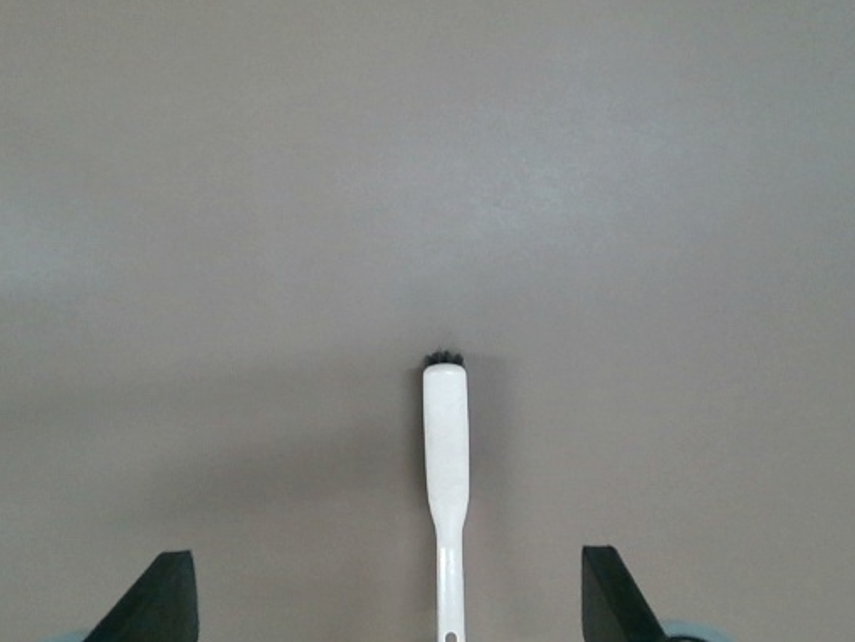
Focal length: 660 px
Q1. How far sideways must you move the gripper to be aligned with the white component located at x=446, y=378 (centimetres)? Roughly is fine. Digits only. Positive means right.
A1. 3

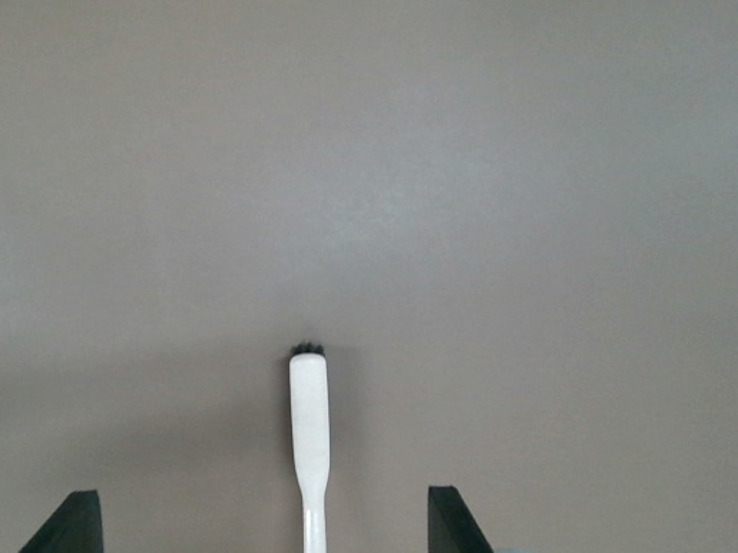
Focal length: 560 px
Q2. How far sideways must you move the gripper to be aligned with the white component located at x=308, y=366 (centimetres)? Roughly is fine. Digits only. Count right as positive.
A2. 2

